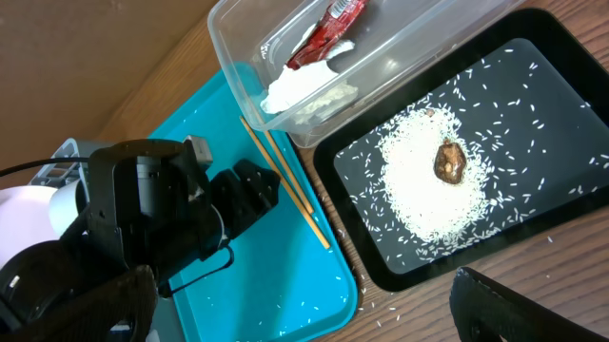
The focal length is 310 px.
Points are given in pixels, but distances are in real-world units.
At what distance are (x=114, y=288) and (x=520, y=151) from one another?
13.93 inches

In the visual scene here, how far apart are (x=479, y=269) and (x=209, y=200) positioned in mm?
286

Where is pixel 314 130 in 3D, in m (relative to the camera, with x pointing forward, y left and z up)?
(0.413, -0.017, 0.052)

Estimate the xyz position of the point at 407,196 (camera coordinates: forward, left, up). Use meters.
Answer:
(0.352, -0.121, -0.030)

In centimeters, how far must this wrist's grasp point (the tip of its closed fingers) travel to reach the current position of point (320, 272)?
31.7

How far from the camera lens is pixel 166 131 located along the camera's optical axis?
1.823 ft

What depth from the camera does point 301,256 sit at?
41.0cm

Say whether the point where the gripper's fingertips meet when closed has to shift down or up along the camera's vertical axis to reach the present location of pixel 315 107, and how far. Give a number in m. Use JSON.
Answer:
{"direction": "up", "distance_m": 0.106}

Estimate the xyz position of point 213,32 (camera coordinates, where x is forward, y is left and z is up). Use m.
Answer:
(0.381, 0.109, 0.170)

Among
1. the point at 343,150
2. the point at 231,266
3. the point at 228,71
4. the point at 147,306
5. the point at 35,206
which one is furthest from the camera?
the point at 35,206

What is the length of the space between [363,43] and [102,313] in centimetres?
39.8

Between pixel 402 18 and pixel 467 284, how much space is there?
0.370m

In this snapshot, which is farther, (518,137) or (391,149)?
(391,149)

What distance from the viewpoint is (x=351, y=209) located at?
0.383 metres

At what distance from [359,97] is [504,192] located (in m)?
0.188

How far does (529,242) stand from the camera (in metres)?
0.296

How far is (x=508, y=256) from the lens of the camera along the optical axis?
303 millimetres

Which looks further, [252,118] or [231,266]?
[231,266]

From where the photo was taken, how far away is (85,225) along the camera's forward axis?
25.3 cm

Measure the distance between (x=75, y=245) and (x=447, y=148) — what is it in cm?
35.3

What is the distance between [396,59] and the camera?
1.081ft

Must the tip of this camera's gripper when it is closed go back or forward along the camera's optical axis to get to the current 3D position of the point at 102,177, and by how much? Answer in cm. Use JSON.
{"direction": "forward", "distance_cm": 13.1}

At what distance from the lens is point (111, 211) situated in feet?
0.743

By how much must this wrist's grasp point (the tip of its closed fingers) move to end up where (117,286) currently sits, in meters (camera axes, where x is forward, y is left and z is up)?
(-0.017, 0.046, 0.005)

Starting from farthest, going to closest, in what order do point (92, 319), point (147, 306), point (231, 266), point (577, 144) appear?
point (231, 266) > point (577, 144) > point (147, 306) > point (92, 319)

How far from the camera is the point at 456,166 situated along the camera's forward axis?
32.2 centimetres

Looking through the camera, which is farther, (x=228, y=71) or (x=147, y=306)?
(x=228, y=71)
